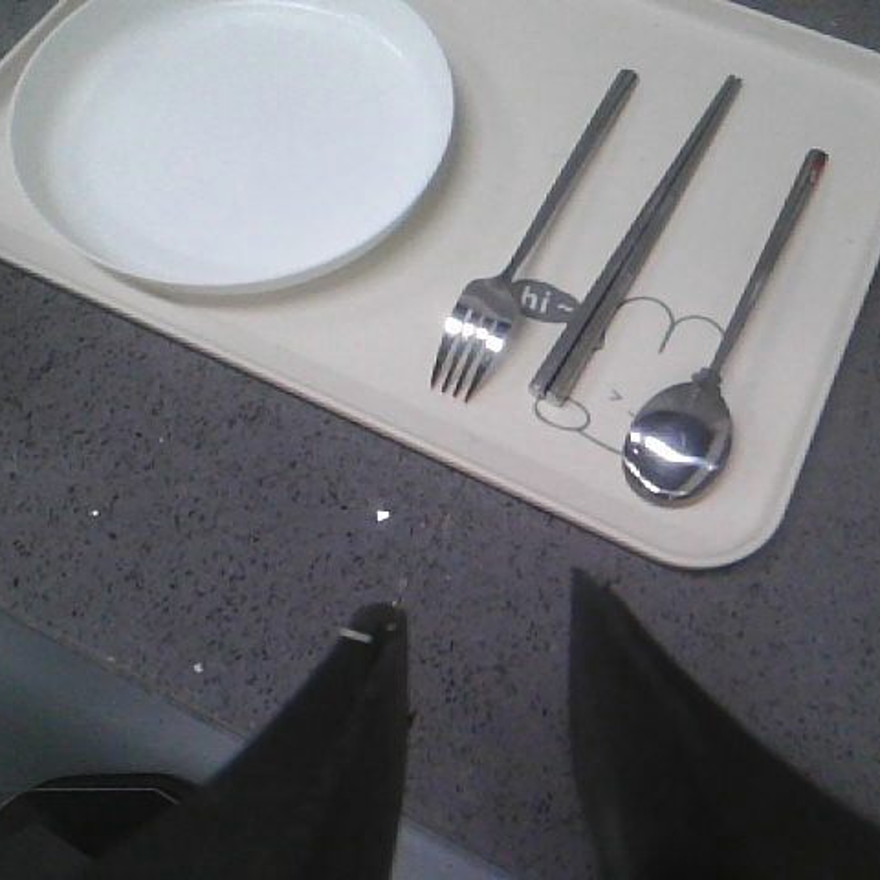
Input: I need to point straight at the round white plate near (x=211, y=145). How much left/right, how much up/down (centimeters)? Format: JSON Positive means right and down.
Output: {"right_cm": -11.8, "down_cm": -4.4}
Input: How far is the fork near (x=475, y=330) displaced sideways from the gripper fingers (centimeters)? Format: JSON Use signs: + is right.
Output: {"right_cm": -0.5}
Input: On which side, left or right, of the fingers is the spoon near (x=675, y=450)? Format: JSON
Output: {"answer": "right"}
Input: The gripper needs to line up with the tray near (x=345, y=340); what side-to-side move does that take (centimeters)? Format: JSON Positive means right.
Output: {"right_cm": -5.6}
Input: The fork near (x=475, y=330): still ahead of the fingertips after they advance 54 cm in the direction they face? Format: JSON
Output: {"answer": false}
